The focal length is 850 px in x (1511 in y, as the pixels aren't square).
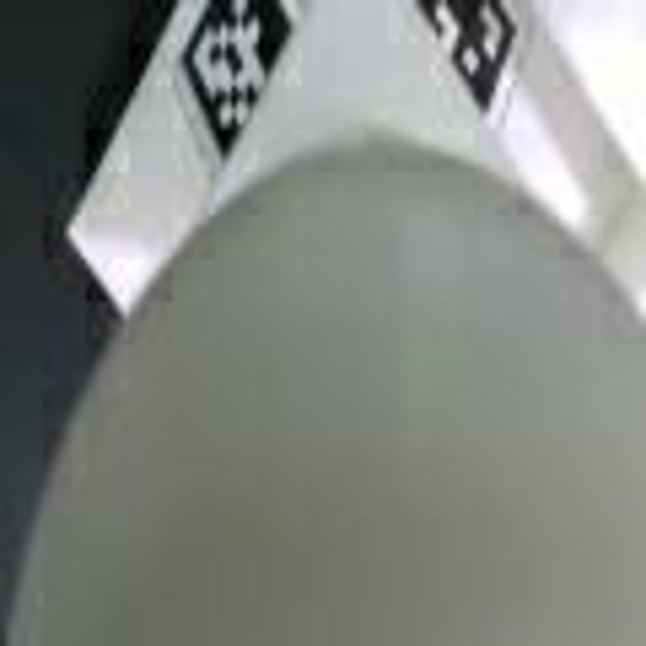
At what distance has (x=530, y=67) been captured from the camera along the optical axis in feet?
0.572

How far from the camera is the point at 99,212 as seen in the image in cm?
18.0

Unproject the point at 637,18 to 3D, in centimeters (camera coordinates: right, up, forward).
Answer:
(5.7, 3.1, 15.4)

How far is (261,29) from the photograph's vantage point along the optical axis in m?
0.165

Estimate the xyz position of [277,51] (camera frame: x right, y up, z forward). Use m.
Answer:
(-0.009, 0.030, 0.163)

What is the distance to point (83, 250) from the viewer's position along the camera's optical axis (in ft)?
0.601

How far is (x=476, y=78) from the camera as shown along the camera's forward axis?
170 millimetres

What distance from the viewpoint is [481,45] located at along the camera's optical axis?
6.71 inches

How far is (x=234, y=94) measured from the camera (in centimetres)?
16.7

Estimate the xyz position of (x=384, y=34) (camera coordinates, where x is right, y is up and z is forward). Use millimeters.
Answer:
(9, 23, 122)

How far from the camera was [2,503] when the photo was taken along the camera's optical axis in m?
0.203

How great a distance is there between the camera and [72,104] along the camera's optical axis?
0.608 ft
